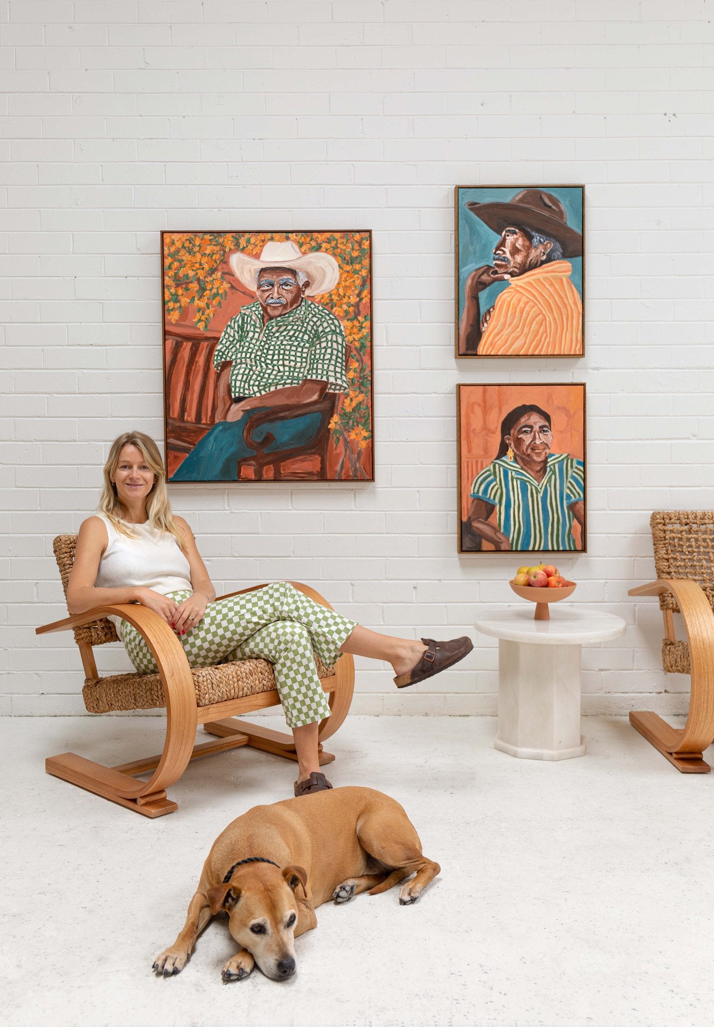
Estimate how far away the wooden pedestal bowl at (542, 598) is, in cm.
292.4
